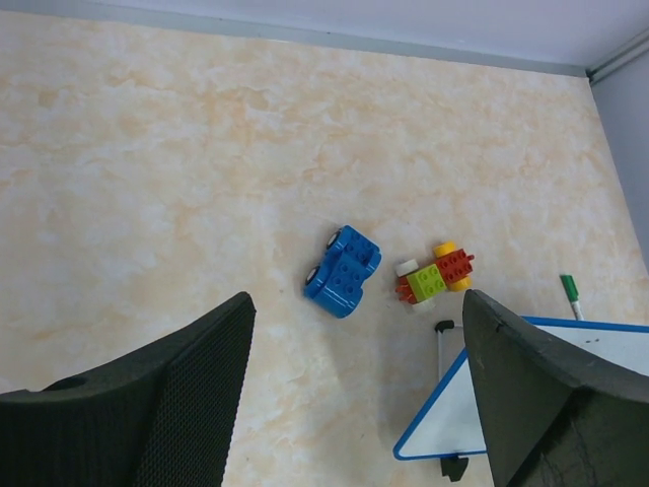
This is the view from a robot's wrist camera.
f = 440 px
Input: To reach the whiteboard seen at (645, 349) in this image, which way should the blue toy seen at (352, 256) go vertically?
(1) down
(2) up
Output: (1)
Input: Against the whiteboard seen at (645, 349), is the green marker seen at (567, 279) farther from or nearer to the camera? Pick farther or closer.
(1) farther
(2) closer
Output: (1)
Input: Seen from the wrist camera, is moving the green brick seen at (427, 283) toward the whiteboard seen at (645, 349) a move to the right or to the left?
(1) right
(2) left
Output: (1)
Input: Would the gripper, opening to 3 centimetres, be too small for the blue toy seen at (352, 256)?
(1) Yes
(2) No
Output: (1)
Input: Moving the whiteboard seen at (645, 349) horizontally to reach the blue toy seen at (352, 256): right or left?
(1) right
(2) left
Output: (2)
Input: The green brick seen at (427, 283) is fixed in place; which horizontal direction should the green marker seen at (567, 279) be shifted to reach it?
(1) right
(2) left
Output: (2)
